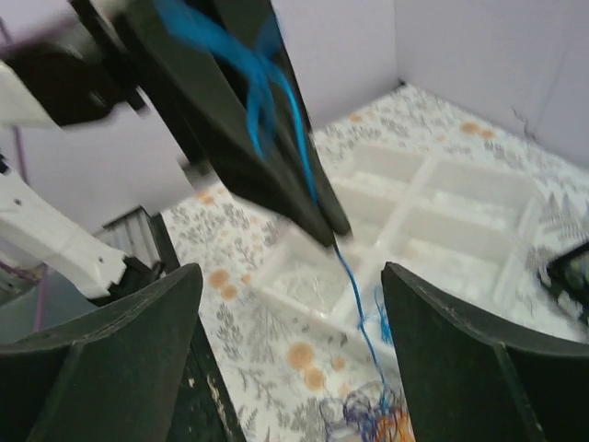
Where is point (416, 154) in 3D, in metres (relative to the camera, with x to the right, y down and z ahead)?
(0.216, -0.126, 0.640)

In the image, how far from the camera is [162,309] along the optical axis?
106 mm

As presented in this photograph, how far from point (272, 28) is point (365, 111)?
795 mm

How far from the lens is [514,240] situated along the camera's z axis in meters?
0.504

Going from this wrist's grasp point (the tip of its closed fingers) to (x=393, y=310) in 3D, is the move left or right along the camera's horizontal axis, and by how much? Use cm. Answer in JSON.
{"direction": "right", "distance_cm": 3.8}

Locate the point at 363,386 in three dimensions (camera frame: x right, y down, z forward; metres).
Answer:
(0.090, 0.214, 0.477)

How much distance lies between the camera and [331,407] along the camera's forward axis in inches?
18.48

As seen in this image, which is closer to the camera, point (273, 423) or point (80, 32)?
point (80, 32)

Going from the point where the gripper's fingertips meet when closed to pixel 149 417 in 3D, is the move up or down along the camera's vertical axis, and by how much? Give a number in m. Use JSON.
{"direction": "down", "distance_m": 0.033}

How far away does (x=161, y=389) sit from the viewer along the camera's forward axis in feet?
0.345

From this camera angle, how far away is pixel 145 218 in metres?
0.822

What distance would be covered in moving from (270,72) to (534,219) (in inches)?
21.42

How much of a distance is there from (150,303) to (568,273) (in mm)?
560

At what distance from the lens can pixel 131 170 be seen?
77.7 centimetres

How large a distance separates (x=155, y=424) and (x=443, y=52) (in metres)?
0.902

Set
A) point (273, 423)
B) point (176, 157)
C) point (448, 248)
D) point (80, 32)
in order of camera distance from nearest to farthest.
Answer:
point (80, 32), point (273, 423), point (448, 248), point (176, 157)

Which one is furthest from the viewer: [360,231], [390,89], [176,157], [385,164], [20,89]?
[390,89]

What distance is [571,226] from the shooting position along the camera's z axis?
1.843 ft

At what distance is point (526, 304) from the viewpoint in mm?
498

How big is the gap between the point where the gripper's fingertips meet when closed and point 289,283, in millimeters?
467

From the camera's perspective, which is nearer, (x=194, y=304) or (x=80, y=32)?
(x=194, y=304)

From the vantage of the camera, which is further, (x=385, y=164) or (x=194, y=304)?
(x=385, y=164)

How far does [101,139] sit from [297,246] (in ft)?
1.450

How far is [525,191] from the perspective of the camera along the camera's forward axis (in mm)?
567

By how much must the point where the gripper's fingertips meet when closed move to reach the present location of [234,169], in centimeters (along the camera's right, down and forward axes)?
(-2.7, -4.5, 1.9)

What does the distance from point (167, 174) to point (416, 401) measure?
0.804 metres

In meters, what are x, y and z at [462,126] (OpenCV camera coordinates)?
(0.363, -0.213, 0.779)
